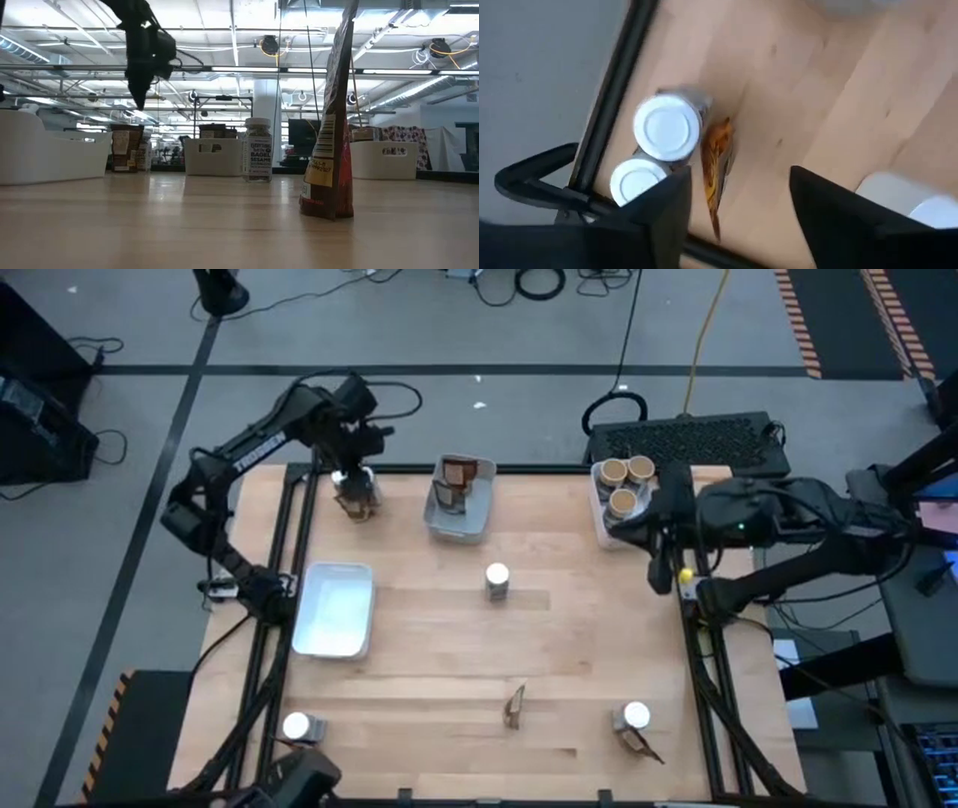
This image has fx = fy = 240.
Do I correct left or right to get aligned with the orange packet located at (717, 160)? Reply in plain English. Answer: That's left.
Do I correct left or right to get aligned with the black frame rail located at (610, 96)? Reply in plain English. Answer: That's left.
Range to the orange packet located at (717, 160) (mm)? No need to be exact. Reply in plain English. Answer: Roughly 175 mm from the viewpoint.
